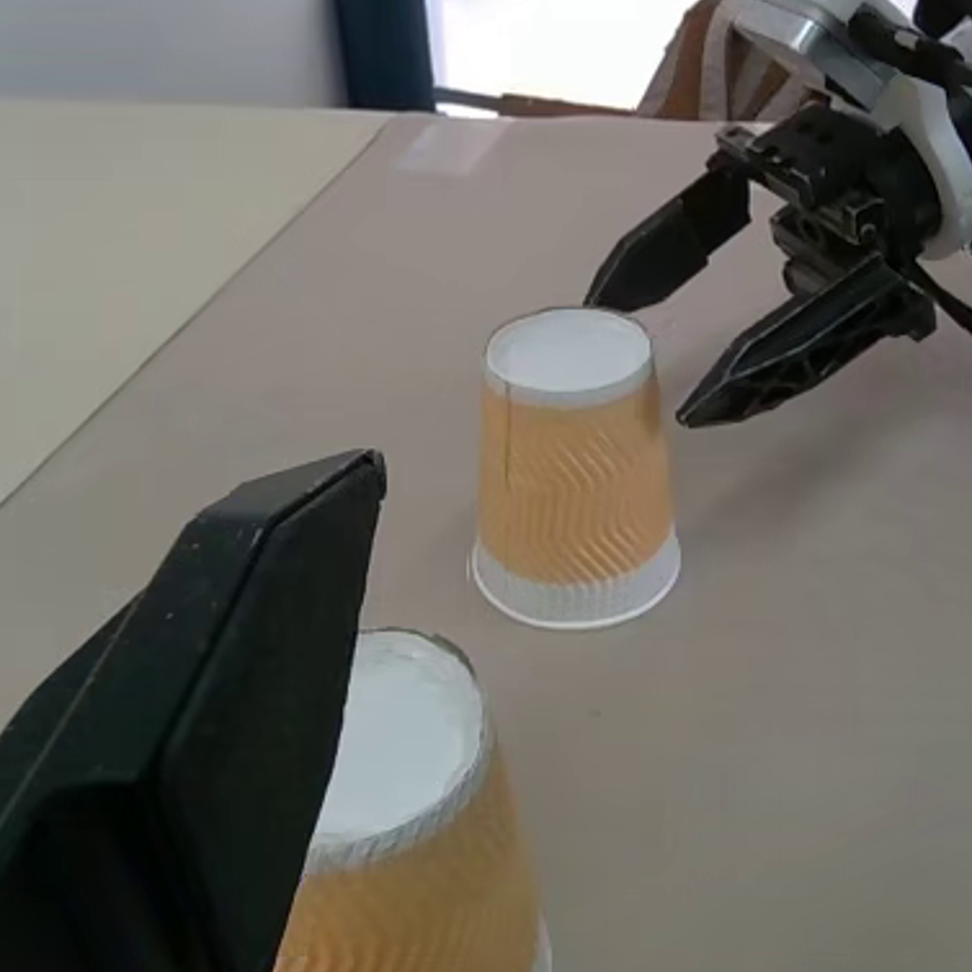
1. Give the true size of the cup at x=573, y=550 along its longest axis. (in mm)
99 millimeters.
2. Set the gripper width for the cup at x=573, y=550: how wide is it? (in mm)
56 millimeters.
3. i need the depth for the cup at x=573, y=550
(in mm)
306 millimeters.
